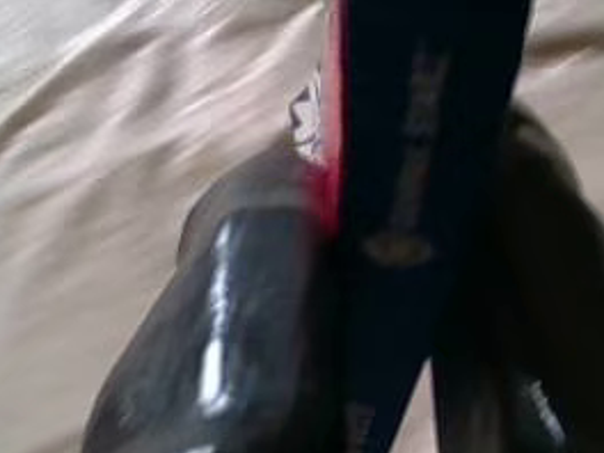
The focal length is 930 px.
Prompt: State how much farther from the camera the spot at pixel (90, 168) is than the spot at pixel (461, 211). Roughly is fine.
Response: 45 cm

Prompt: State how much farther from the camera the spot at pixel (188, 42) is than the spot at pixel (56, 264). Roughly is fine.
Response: 9 cm

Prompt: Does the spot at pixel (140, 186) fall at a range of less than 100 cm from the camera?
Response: yes

